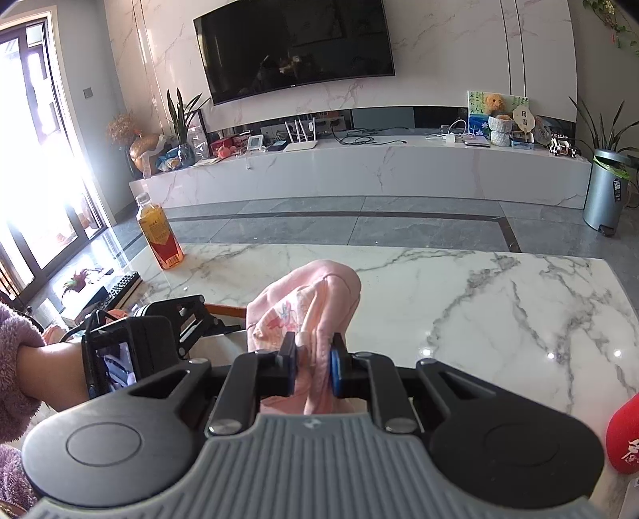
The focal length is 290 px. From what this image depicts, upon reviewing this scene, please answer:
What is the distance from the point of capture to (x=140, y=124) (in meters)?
2.11

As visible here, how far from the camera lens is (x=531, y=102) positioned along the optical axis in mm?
1229

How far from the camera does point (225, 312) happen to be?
12.98 inches

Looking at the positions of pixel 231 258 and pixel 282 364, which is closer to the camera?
pixel 282 364

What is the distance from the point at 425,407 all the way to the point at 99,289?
2.351 feet

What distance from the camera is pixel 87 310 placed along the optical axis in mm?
516

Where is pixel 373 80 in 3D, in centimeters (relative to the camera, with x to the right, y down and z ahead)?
(35.1, -112.1, 150.6)

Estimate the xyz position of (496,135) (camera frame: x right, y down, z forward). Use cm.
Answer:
(103.2, -75.7, 134.3)

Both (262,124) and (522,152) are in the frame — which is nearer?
(522,152)

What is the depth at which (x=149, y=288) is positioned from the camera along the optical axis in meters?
0.60

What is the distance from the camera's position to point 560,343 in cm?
30.8

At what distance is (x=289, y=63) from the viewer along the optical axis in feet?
4.93

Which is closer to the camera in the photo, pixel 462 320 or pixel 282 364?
pixel 282 364

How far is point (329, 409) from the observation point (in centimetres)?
11.1

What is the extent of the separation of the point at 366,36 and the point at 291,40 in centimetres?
45.0

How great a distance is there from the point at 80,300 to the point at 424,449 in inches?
29.26

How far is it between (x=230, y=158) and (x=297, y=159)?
21.05 inches

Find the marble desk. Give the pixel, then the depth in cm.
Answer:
(499, 304), 39.8 cm
